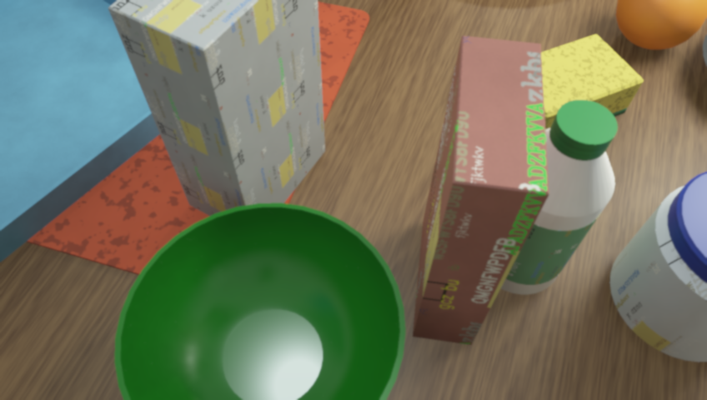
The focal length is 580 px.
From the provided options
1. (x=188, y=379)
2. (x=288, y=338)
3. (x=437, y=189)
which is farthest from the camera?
(x=288, y=338)

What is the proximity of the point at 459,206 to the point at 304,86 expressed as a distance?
168mm

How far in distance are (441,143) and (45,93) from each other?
35.0 centimetres

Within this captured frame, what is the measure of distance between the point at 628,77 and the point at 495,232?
272 millimetres

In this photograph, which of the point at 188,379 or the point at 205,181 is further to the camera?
the point at 205,181

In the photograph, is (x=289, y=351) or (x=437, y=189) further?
(x=289, y=351)

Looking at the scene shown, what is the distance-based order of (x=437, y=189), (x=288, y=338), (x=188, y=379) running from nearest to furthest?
(x=437, y=189) < (x=188, y=379) < (x=288, y=338)

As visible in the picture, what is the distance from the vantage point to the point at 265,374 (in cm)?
35.2

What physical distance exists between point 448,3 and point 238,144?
1.063ft

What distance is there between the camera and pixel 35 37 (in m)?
0.521

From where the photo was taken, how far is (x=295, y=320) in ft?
1.220

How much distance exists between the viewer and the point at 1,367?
0.360 metres

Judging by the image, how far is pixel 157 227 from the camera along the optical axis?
414 mm

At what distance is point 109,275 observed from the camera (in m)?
0.396

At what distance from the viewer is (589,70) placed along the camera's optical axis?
0.457 m

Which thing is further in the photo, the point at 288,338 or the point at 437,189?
the point at 288,338

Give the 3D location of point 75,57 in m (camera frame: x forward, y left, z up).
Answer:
(0.507, 0.245, 0.126)

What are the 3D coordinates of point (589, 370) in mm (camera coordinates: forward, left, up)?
(362, -149, -107)

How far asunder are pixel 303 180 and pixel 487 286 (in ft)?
0.618

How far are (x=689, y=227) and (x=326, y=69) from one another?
31.2 cm

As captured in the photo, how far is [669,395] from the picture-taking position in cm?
35.4

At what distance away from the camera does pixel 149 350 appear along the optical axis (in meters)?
0.331

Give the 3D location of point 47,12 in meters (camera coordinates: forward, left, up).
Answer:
(0.540, 0.287, 0.176)
